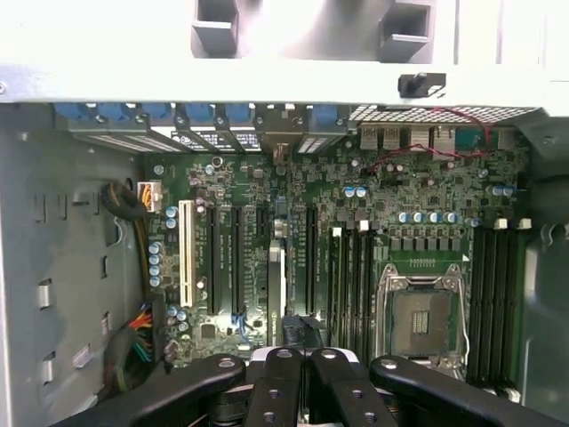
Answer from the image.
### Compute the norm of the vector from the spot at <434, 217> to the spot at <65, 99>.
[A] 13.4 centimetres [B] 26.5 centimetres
[B]

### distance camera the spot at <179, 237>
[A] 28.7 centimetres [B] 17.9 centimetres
[A]

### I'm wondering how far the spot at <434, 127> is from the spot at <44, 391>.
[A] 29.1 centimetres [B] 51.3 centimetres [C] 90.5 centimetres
[A]

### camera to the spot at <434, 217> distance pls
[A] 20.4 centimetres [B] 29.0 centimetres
[B]

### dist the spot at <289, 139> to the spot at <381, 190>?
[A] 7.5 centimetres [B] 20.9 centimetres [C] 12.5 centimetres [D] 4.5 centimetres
[C]

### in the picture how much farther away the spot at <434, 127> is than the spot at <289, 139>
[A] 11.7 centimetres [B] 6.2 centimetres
[B]

